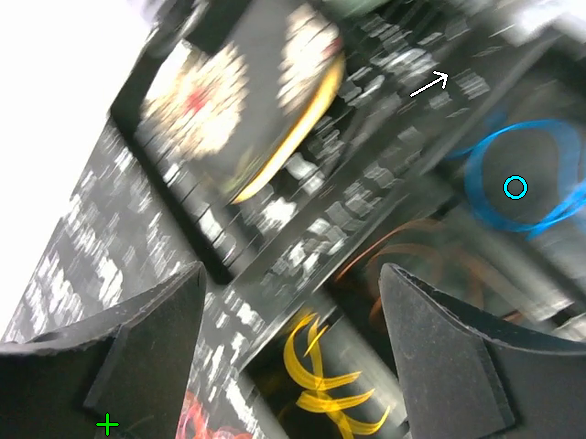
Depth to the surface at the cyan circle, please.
The surface at the cyan circle sits about 278 millimeters away.
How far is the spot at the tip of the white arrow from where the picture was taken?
Close to 304 millimeters.
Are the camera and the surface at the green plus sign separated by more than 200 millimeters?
no
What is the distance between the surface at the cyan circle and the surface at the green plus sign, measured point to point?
It's about 302 millimeters.
